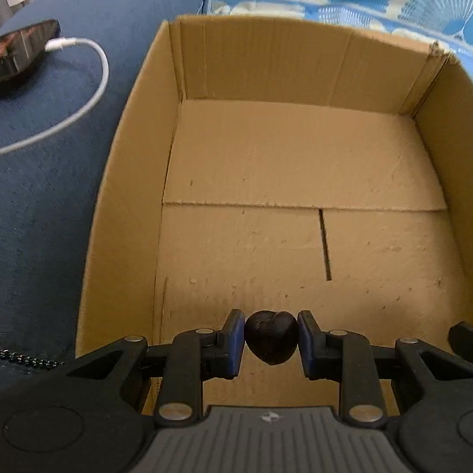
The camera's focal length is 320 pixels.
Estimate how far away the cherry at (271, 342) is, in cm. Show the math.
Actual size ≈ 2.5 cm
Edges: (271, 311), (271, 365)
Size in the image = 365 - 311 = 54 px
Distance = focal length * actual size / size in the image = 320 * 2.5 / 54 = 14.8 cm
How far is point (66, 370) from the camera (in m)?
0.068
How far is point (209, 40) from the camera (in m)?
0.255
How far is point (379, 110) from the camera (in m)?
0.335
